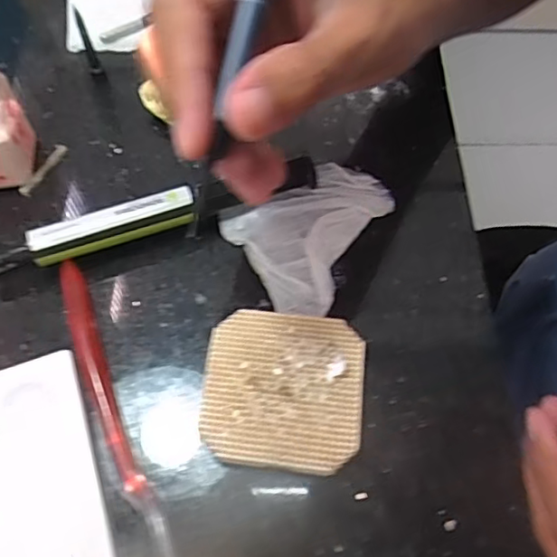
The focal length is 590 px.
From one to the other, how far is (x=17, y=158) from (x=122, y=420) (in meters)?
0.149

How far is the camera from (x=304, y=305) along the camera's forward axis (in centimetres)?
27.6

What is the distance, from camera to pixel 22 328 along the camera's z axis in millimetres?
273

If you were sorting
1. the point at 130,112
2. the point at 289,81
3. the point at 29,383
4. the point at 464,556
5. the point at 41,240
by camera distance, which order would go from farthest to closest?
the point at 130,112
the point at 41,240
the point at 29,383
the point at 464,556
the point at 289,81

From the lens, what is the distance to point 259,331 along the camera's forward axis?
0.259 m

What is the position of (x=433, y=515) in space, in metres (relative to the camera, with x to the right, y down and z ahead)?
(0.061, 0.093, 0.230)

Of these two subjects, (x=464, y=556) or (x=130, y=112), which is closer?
(x=464, y=556)

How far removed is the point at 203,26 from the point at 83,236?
0.448 feet

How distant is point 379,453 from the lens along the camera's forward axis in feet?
0.793

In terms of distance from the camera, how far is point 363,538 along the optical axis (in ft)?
0.746

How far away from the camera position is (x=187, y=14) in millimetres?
168

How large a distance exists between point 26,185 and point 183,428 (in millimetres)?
159

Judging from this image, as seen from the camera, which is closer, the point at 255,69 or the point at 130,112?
the point at 255,69

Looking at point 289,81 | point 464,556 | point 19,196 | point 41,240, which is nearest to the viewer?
point 289,81

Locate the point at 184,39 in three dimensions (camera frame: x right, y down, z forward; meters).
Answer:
(-0.027, -0.069, 0.168)

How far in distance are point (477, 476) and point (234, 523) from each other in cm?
10.0

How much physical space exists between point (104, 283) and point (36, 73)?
0.516ft

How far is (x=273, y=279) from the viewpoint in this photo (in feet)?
0.925

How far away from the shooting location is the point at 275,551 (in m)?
0.225

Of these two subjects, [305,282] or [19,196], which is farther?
[19,196]

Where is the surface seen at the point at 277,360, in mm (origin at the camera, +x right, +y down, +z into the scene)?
(-1, 35, 253)

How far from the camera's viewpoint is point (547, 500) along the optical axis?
0.216m
